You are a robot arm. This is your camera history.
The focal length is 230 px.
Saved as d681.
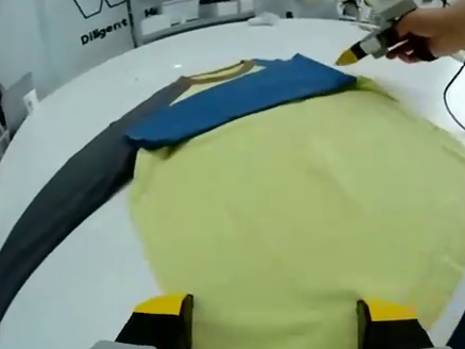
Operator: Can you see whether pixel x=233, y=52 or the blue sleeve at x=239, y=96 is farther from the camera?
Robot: pixel x=233, y=52
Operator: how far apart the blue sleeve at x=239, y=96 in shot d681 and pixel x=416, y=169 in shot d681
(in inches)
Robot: 8.7
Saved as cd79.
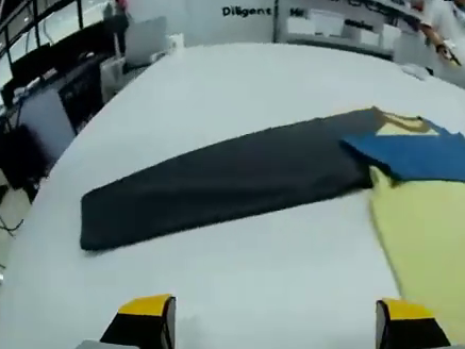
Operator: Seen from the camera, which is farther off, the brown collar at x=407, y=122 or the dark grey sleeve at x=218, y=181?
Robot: brown collar
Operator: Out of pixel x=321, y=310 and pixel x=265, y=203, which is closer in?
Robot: pixel x=321, y=310
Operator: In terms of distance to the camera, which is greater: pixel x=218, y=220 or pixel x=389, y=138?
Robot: pixel x=389, y=138
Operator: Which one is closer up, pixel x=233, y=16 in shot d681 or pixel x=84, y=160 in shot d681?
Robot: pixel x=84, y=160 in shot d681
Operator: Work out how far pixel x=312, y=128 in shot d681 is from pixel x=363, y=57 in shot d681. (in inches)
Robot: 7.8
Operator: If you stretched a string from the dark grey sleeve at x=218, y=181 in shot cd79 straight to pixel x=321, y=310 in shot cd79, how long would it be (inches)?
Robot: 5.9
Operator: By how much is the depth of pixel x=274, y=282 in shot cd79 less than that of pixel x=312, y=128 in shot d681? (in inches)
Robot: 2.9
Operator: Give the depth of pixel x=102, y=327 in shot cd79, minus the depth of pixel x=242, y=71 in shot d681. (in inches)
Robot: -9.0
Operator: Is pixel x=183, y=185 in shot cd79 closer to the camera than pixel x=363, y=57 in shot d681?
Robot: yes
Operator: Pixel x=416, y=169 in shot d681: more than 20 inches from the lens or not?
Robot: no
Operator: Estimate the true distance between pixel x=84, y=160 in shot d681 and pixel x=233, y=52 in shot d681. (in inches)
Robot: 15.3
